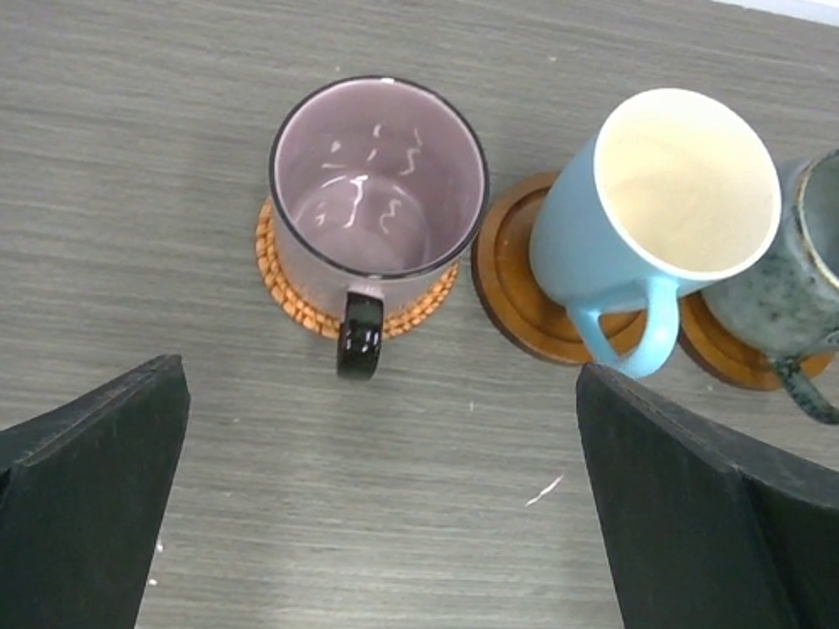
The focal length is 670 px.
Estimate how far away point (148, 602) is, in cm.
29.2
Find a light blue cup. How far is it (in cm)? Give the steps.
Location: (663, 209)
Edges: (568, 314), (743, 121)
Apparent size = √((743 - 568)² + (314 - 121)²) = 261 px
Actual size ≈ 11.4 cm
Depth = focal length × actual size / apparent size = 670 × 11.4 / 261 = 29.3 cm
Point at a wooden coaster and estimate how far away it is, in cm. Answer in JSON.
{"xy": [534, 321], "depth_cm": 34.8}
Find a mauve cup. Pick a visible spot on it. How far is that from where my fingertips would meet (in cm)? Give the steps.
Where the fingertips would meet: at (380, 373), depth ≈ 14.9 cm
Mauve cup: at (377, 163), depth ≈ 33.8 cm
Ahead = object depth - fingertip depth = 33.8 - 14.9 = 18.9 cm
Right of the fingertips ≈ -0.4 cm
Down from the fingertips ≈ -8.5 cm
Straight-line distance = √(ahead² + right² + down²) = √(18.9² + (-0.4)² + (-8.5)²) = 20.7 cm
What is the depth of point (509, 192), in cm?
36.5
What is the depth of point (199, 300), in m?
0.332
